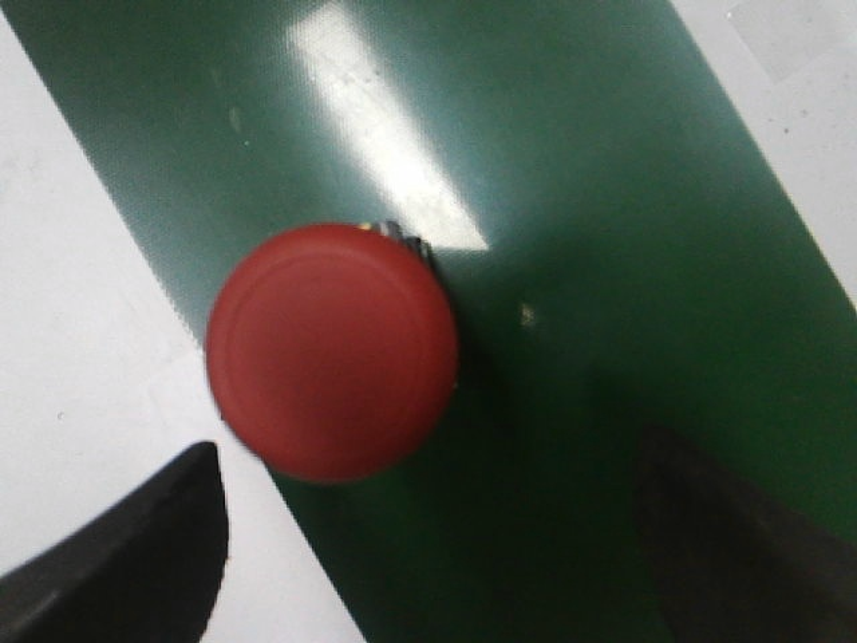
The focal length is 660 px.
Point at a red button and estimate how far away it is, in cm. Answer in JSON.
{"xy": [331, 344], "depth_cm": 9.3}
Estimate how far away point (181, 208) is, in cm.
17.5
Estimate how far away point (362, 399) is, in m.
0.092
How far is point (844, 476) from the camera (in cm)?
16.3
